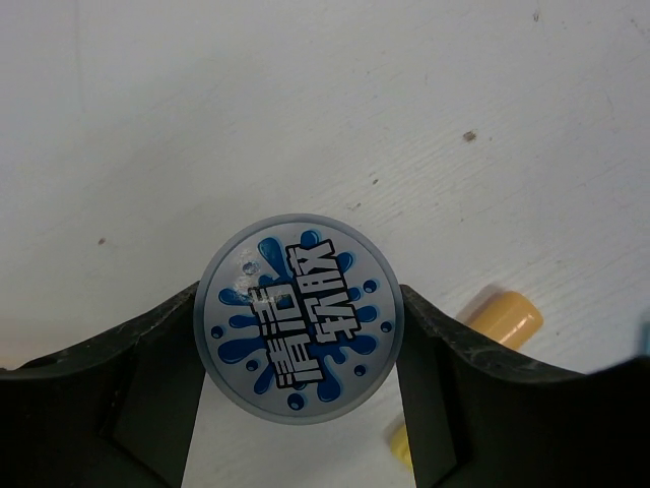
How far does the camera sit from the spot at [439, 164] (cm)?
21.2 cm
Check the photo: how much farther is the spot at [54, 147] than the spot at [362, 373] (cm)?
10.3 cm
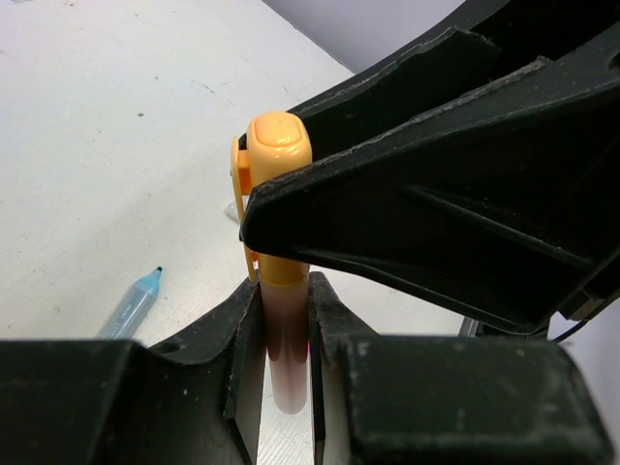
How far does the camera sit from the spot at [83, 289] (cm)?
33.9 cm
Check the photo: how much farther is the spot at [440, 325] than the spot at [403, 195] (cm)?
39.3 cm
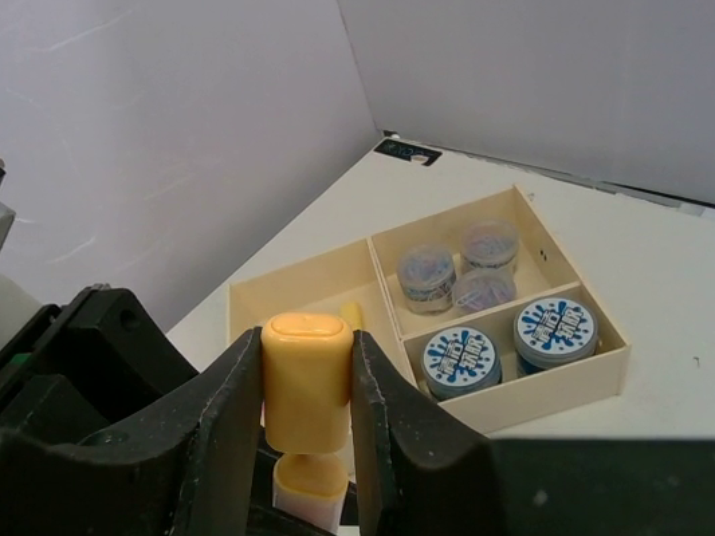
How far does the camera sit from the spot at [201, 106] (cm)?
64.2 cm
